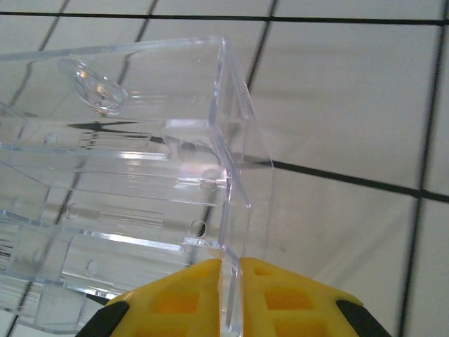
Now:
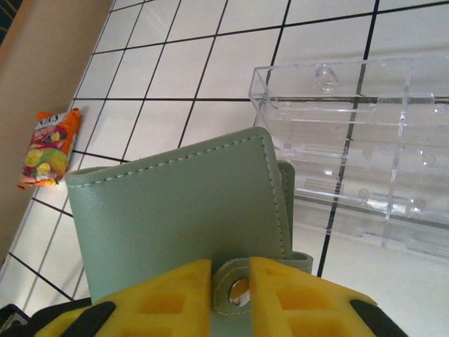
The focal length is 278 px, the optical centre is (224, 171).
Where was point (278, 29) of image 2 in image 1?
[142, 21]
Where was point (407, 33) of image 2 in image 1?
[307, 57]
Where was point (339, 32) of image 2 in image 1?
[220, 39]
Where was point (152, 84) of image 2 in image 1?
out of view
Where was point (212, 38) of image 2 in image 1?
[54, 19]
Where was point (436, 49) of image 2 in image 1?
[342, 90]
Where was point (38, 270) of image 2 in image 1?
out of view
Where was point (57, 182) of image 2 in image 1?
out of view
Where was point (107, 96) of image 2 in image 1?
out of view
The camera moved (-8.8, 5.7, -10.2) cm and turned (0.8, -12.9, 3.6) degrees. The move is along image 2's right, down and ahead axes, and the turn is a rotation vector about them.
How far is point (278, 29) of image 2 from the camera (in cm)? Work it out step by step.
In image 1: (142, 21)
Lens distortion: small
Corrected for the turn = (142, 21) rotated by (-0.8, 12.9, -3.6) degrees = (199, 35)
Parallax in x = 199 - 278 = -79 px
Pixels from centre = 199 - 224 = -25 px
Depth = (focal length * move right - pixels from centre * move ahead) / parallax = (278 * (-8.8) - (-25) * (-10.2)) / (-79) = (-2446.4 - 255) / (-79) = -2701.4 / (-79) = 34.2 cm
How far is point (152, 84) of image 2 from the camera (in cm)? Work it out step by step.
In image 1: out of view, so can't triangulate
Depth by eye ~ 42.2 cm
